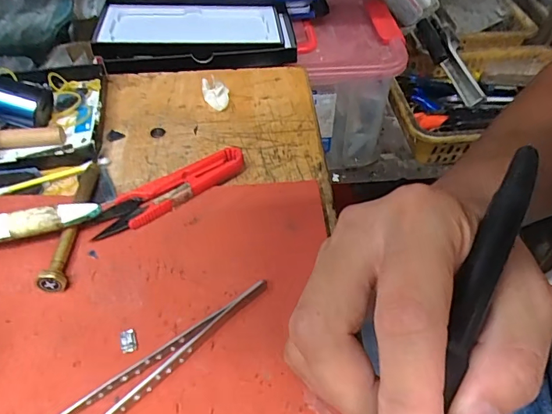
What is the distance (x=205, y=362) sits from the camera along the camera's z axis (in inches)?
7.84

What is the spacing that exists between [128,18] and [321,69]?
0.636ft

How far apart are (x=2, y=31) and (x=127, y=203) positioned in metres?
0.470

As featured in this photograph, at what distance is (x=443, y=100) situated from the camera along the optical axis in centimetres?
57.6

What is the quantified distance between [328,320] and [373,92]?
361 millimetres

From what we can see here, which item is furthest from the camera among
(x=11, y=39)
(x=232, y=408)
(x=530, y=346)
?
(x=11, y=39)

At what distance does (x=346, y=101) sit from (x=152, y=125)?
0.225m

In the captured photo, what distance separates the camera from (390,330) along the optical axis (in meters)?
0.134

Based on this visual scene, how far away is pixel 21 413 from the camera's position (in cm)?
18.4

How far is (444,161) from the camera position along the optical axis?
535 millimetres

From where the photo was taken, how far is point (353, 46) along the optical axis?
1.515 feet

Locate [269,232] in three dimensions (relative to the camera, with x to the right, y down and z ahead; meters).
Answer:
(-0.004, 0.015, 0.251)

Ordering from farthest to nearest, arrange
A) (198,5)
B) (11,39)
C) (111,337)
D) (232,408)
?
1. (11,39)
2. (198,5)
3. (111,337)
4. (232,408)

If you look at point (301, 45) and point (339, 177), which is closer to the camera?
point (301, 45)

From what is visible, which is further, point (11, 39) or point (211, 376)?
point (11, 39)

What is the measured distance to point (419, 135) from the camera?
0.493 metres

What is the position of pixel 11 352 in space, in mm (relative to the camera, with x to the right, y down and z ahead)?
(-123, 67, 202)

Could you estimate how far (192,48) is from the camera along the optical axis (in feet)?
1.248

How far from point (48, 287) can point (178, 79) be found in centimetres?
20.5

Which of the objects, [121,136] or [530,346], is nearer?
[530,346]

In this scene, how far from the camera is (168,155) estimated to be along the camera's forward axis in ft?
0.982

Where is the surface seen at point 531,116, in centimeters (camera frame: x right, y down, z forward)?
(17.2, -6.1, 29.3)

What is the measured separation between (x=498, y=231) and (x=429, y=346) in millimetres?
62
